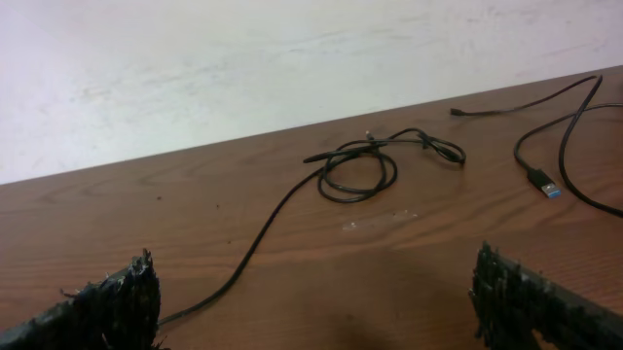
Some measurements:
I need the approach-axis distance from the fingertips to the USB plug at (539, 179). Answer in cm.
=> 25 cm.
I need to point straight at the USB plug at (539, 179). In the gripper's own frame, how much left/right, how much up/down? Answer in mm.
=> 259 mm right; 81 mm down.
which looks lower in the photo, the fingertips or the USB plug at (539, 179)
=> The fingertips.
